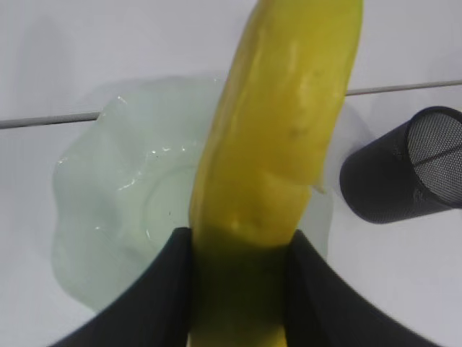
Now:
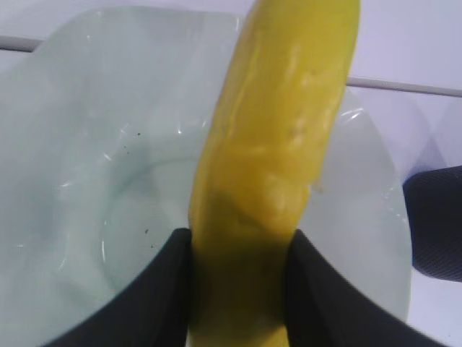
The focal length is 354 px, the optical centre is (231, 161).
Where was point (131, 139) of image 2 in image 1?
[153, 160]
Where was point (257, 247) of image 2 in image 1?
moved
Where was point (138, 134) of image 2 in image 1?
[157, 156]
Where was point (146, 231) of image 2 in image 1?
[169, 213]
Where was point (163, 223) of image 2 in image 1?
[179, 207]
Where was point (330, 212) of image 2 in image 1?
hidden
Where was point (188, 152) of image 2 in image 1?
[188, 163]
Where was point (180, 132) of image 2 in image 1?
[181, 151]
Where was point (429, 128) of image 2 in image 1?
[360, 120]
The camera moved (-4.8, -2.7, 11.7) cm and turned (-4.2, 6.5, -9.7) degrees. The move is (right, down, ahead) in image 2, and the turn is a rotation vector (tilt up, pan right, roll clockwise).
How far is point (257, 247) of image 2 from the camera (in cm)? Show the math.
Match in image 1: it moved, so can't triangulate
Depth ≈ 9.6 cm
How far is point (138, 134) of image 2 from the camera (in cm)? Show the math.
Match in image 1: (157, 156)
Lens distortion: small
With the camera's turn undone = (157, 156) rotated by (4.2, -6.5, 9.7) degrees = (118, 113)
Shift in y = 113 - 134 = -21 px
Pixels from centre = 113 - 161 = -48 px
Depth = (focal length · move down - pixels from centre · move ahead) / shift = (354 · (-2.7) - (-48) · 11.7) / (-21) = (-955.8 - (-561.6)) / (-21) = -394.2 / (-21) = 18.8 cm
